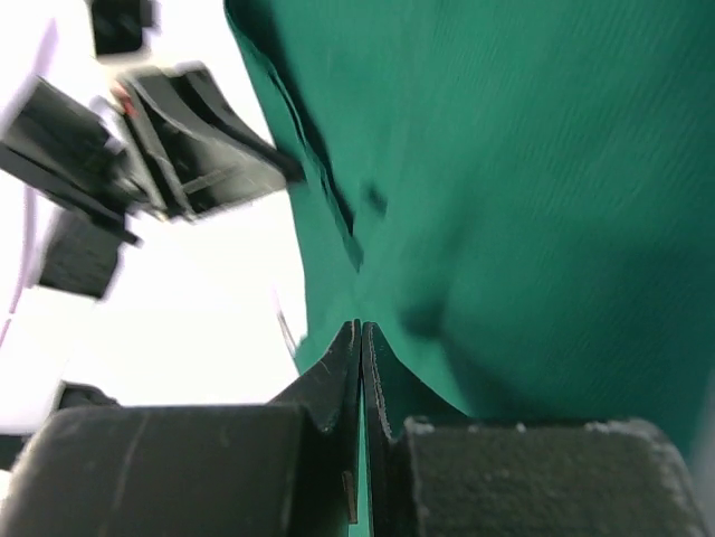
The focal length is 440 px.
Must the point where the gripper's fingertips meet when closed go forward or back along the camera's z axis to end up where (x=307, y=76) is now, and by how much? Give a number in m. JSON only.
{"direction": "forward", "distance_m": 0.063}

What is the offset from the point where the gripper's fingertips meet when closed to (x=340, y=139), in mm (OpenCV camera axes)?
(-10, -79, 49)

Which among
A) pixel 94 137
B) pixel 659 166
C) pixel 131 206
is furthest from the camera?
pixel 131 206

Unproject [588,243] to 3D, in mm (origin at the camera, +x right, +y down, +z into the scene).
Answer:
(43, -6, 85)

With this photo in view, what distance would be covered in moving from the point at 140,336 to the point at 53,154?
1.859 ft

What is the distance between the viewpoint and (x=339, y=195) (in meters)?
0.22

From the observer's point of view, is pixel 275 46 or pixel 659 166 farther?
pixel 275 46

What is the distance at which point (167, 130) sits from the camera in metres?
0.29

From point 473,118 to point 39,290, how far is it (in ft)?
1.32

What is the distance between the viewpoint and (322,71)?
0.19 metres

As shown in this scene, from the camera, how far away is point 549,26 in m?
0.08

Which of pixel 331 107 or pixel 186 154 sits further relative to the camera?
pixel 186 154

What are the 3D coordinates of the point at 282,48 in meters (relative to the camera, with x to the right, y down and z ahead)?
(-0.045, -0.120, 0.232)

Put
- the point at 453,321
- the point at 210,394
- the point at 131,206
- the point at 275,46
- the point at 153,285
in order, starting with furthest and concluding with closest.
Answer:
the point at 210,394, the point at 153,285, the point at 131,206, the point at 275,46, the point at 453,321

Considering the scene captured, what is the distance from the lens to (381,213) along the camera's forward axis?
0.17 m

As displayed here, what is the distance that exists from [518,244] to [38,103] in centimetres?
35.1

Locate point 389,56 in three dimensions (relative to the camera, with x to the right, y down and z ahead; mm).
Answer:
(7, -67, 133)

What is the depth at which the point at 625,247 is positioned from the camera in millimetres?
79

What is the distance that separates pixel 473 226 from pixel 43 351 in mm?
454

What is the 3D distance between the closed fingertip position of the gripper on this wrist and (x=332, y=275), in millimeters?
115

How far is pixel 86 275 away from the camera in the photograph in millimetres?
370

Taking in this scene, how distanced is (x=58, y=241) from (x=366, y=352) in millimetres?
343

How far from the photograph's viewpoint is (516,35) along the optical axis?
0.08 metres

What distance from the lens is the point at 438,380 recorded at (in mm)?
148

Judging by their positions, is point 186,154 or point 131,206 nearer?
point 186,154

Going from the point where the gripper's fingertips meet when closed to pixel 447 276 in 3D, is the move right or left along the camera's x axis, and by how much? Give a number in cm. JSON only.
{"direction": "right", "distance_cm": 2.5}

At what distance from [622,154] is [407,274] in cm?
8.6
